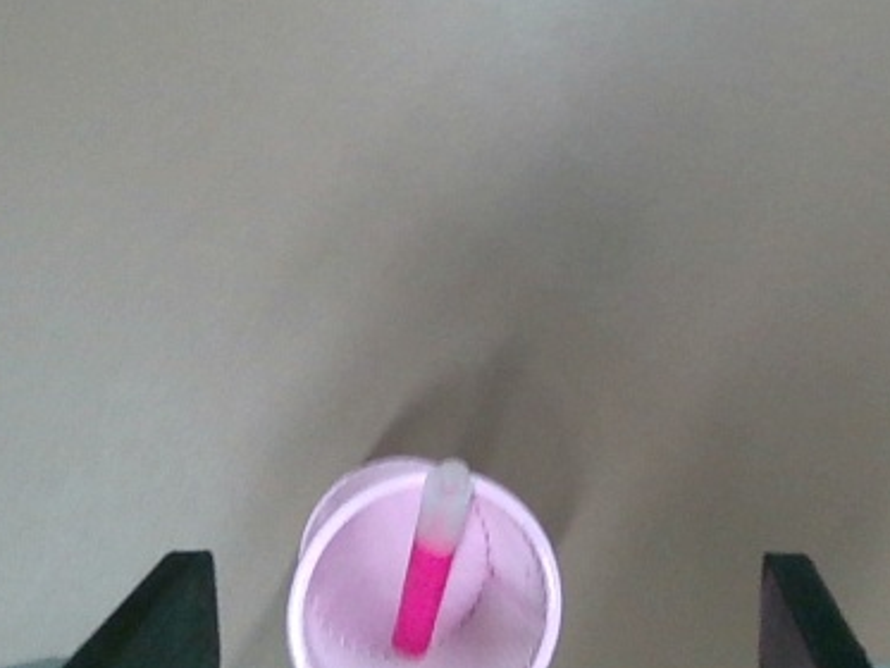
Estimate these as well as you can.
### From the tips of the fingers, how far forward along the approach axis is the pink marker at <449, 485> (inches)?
About 5.5 inches.

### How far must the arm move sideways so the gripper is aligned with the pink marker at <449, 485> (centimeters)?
Approximately 2.2 centimeters left.

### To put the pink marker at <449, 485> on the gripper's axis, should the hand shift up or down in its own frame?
You'd move down.

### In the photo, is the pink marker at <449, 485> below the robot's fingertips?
No.

